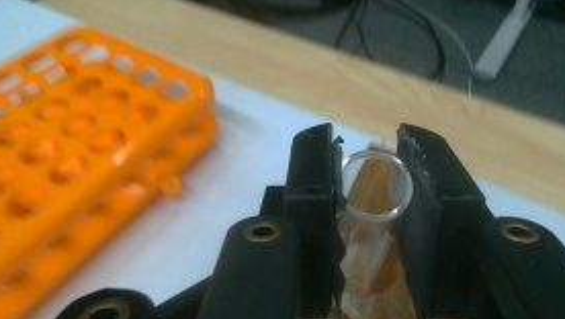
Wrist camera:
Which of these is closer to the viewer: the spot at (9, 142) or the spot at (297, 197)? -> the spot at (297, 197)
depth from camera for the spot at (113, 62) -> 27.6 centimetres
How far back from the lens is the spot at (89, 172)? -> 21.4 centimetres
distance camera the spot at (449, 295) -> 7.8 centimetres
